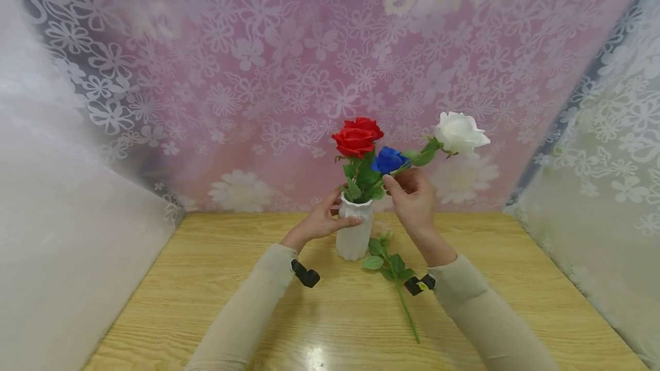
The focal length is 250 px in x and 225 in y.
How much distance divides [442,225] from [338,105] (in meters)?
0.489

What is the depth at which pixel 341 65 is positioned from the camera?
47.7 centimetres

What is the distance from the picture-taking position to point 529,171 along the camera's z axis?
663mm

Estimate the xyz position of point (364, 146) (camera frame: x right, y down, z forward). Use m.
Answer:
(0.072, -0.076, 0.432)

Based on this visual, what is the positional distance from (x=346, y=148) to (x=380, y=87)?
175mm

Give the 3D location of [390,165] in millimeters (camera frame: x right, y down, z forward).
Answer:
(124, -42, 457)

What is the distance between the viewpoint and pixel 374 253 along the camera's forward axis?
2.041 ft

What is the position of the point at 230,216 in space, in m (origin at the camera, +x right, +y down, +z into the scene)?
(-0.288, 0.107, 0.767)

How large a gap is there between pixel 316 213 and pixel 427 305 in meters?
0.320

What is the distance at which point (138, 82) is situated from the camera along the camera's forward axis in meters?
0.469

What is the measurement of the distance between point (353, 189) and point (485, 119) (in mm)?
362

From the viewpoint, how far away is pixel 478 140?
34.7 cm

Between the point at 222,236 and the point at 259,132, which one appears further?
the point at 222,236

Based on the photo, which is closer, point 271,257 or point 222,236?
point 271,257

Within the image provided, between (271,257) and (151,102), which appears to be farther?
(151,102)

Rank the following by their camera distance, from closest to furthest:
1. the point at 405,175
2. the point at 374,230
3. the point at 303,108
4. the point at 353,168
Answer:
1. the point at 405,175
2. the point at 353,168
3. the point at 303,108
4. the point at 374,230

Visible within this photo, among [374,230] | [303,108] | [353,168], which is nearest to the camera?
[353,168]

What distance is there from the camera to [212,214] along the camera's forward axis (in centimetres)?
77.6

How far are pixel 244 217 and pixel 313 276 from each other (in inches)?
15.47

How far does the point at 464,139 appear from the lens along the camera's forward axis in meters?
0.337

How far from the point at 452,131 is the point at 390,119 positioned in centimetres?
21.8

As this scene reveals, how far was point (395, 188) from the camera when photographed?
1.442 ft

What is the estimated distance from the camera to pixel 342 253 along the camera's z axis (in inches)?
24.18
